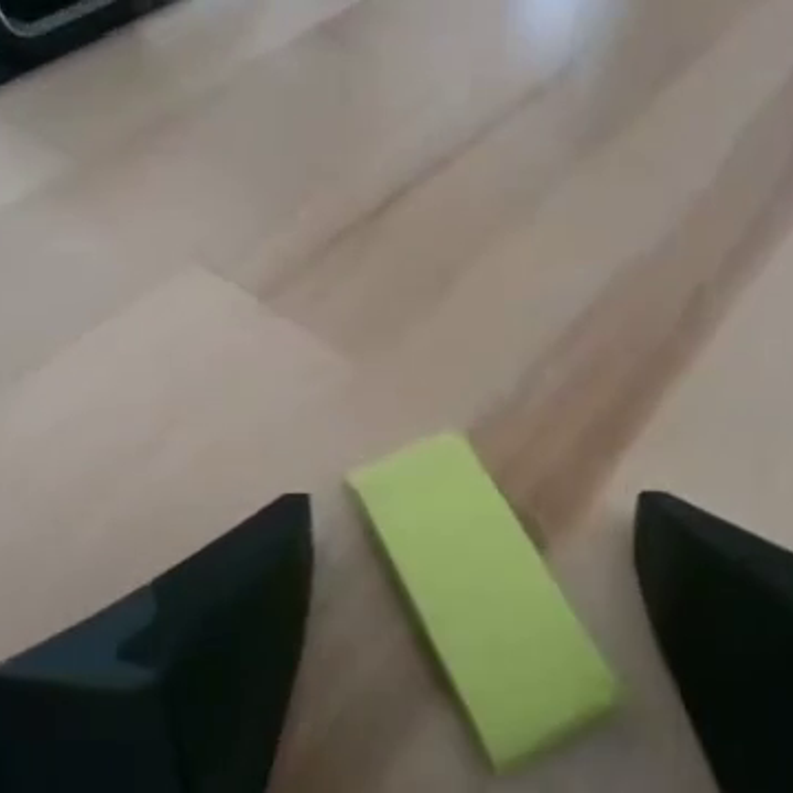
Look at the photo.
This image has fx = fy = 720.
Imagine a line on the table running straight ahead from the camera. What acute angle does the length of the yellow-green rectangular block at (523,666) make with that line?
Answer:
24 degrees
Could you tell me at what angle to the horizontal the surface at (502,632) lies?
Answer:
1 degree
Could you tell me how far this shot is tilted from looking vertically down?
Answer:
34 degrees
